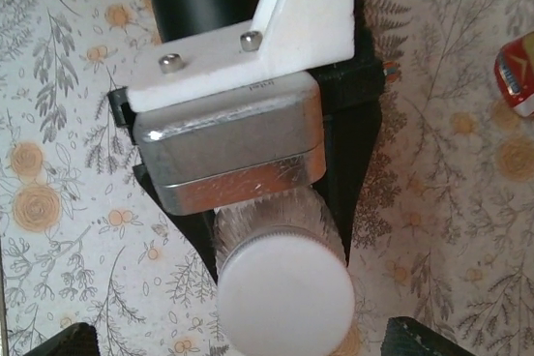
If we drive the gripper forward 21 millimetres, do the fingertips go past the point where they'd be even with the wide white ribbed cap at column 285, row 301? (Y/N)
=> Y
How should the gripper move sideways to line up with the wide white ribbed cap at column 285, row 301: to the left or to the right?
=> right
